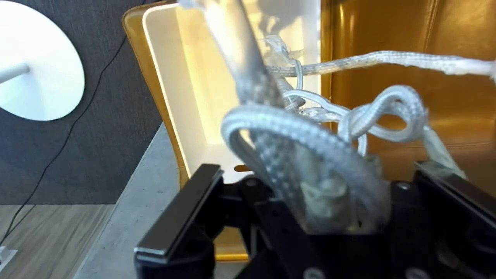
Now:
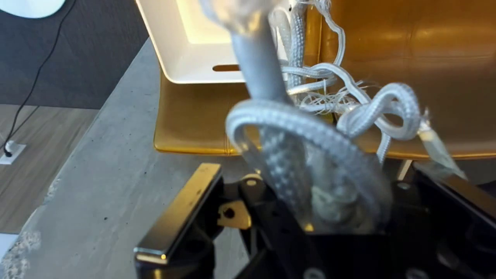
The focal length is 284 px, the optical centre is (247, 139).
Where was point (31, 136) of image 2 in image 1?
[25, 238]
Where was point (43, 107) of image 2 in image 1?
[40, 206]
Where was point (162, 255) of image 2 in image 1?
on the gripper
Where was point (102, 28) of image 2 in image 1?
[111, 126]
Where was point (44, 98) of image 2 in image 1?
[43, 195]
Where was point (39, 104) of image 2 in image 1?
[37, 202]
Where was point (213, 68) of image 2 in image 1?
[234, 168]
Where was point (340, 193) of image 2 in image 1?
moved
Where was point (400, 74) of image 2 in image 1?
[412, 163]
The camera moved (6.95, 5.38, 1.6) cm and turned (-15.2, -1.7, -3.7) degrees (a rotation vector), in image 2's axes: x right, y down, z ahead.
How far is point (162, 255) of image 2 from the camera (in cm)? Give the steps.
Match in image 1: it moves with the camera, so can't triangulate
Depth by eye ≈ 8.4 cm
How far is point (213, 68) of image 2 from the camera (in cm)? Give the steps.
Match in image 1: (234, 168)
Lens distortion: small
Without the rotation = (234, 168) rotated by (15.2, 1.7, 3.7) degrees = (243, 92)
Parallax in x = 243 - 213 = 30 px
Pixels from centre = 243 - 247 = -4 px
Depth = (focal length * move right - pixels from centre * move ahead) / parallax = (284 * 6.95 - (-4) * 1.6) / 30 = (1973.8 - (-6.4)) / 30 = 1980.2 / 30 = 66.0 cm
